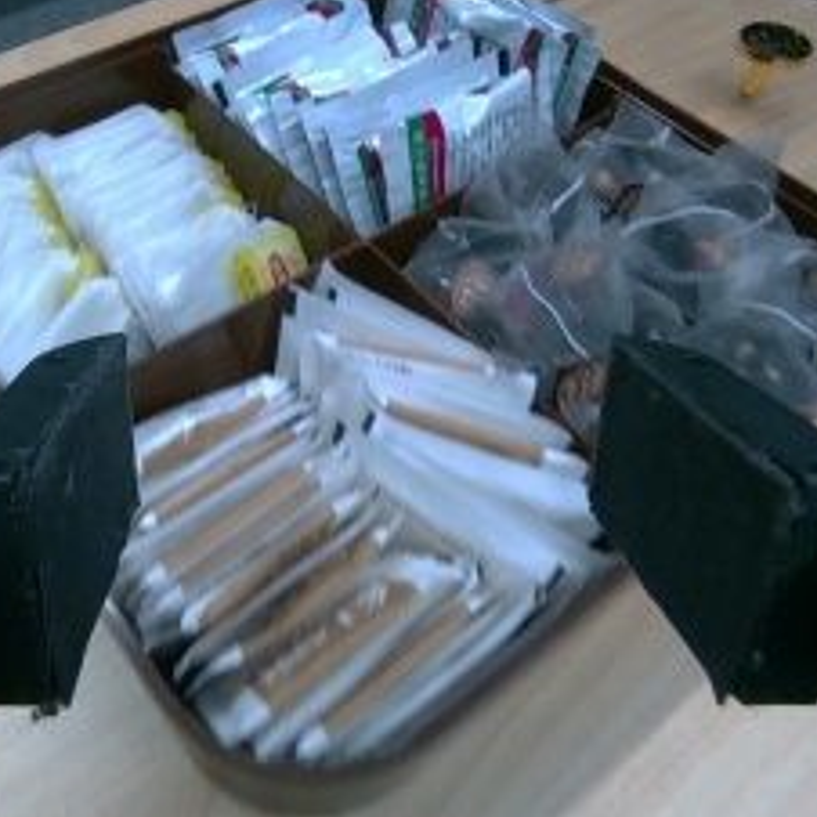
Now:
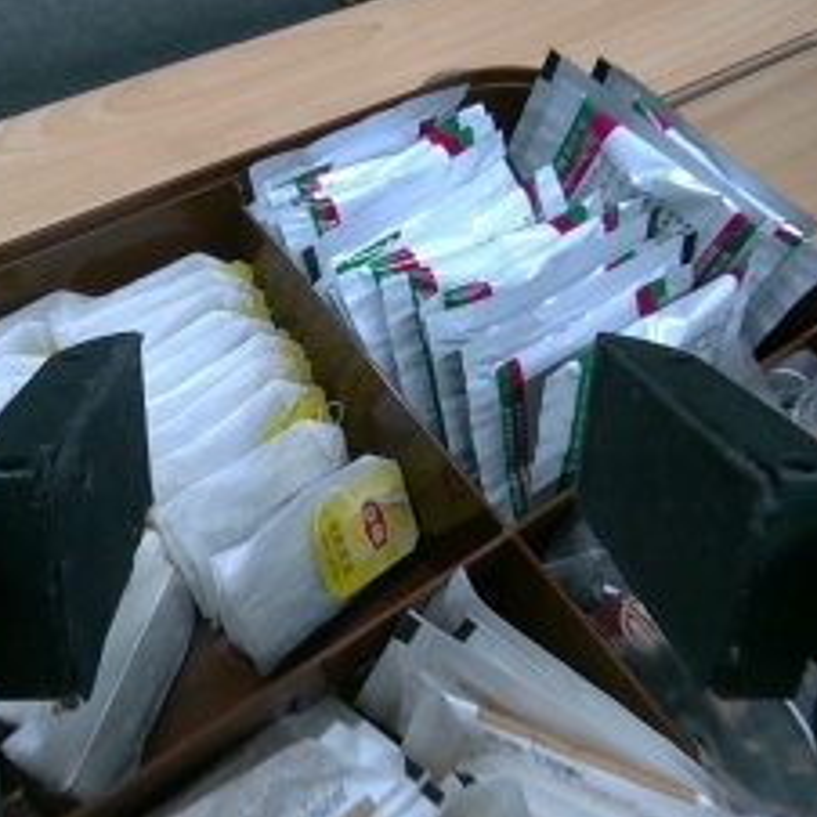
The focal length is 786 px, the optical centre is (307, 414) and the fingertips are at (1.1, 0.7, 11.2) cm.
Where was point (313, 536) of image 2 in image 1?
[230, 275]
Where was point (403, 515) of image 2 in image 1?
[299, 263]
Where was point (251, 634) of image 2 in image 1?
[183, 330]
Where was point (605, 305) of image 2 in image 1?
[440, 102]
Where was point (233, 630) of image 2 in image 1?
[171, 334]
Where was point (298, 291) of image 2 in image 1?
[219, 127]
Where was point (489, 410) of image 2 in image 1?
[356, 181]
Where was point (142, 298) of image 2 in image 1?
[99, 134]
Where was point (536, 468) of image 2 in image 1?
[393, 214]
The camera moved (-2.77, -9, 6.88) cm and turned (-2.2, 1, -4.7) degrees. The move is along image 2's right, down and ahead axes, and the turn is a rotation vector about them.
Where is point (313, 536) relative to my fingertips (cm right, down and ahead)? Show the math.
Same point in image 1: (230, 275)
Lens distortion: small
With the camera's turn undone = (230, 275) rotated by (2.2, -1, 4.7) degrees = (229, 237)
Parallax in y = 237 - 536 = -299 px
Pixels from centre = 237 - 414 = -177 px
Depth = (focal length · move down - pixels from centre · move ahead) / parallax = (786 · (-9) - (-177) · 6.88) / (-299) = (-7074 - (-1217.76)) / (-299) = -5856.24 / (-299) = 19.6 cm
Right of the camera = (x - centre x) · depth / focal length = (313 - 307) · 19.6 / 786 = 0.1 cm
Down from the camera = (y - centre y) · depth / focal length = (536 - 414) · 19.6 / 786 = 3.0 cm
Offset = (right, down, depth) - fingertips = (0.1, 3.0, 19.6) - (1.1, 0.7, 11.2) = (-1.0, 2.3, 8.4) cm
Between the fingers? no
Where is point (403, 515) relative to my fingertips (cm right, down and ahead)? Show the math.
Same point in image 1: (299, 263)
Lens distortion: small
With the camera's turn undone = (299, 263) rotated by (2.2, -1, 4.7) degrees = (299, 231)
Parallax in y = 231 - 515 = -284 px
Pixels from centre = 231 - 414 = -183 px
Depth = (focal length · move down - pixels from centre · move ahead) / parallax = (786 · (-9) - (-183) · 6.88) / (-284) = (-7074 - (-1259.04)) / (-284) = -5814.96 / (-284) = 20.5 cm
Right of the camera = (x - centre x) · depth / focal length = (403 - 307) · 20.5 / 786 = 2.5 cm
Down from the camera = (y - centre y) · depth / focal length = (515 - 414) · 20.5 / 786 = 2.6 cm
Offset = (right, down, depth) - fingertips = (2.5, 2.6, 20.5) - (1.1, 0.7, 11.2) = (1.4, 1.9, 9.3) cm
Between the fingers? no
